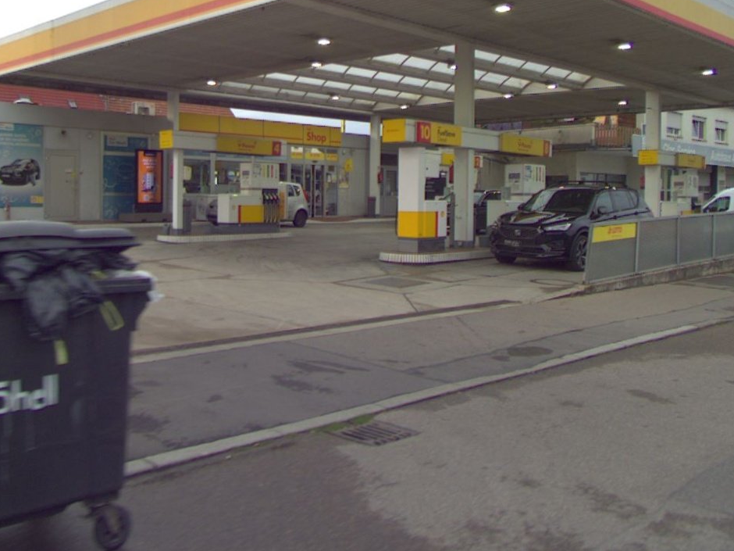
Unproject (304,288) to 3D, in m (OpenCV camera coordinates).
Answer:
(-1.02, 0.21, 12.52)

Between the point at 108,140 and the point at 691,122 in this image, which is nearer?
the point at 108,140

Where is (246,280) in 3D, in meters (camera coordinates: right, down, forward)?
(-2.07, 0.09, 13.19)

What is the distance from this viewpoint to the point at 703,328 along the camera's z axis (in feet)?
35.8

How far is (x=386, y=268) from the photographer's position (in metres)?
15.4

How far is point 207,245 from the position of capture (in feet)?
61.3

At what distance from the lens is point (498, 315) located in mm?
10825

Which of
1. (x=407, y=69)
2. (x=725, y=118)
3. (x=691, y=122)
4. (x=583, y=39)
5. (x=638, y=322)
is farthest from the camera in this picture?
(x=725, y=118)

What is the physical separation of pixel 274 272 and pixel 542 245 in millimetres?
5443

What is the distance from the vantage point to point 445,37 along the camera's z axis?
18.0 meters

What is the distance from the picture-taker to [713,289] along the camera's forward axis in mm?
15118

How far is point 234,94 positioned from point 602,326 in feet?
65.2

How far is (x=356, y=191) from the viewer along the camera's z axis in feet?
112

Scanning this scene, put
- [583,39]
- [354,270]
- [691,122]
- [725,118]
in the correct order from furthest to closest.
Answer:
[725,118] → [691,122] → [583,39] → [354,270]

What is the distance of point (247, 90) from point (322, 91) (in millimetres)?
2766

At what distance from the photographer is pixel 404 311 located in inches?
427

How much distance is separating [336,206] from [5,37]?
53.1 feet

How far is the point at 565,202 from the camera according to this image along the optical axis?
60.1ft

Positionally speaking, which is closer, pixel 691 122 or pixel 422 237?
pixel 422 237

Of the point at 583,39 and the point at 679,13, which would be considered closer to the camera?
the point at 679,13

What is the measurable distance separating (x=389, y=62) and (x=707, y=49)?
8.17m

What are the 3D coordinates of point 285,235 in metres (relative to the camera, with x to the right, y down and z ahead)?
(-2.35, -1.08, 22.24)

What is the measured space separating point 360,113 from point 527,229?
21.1 metres
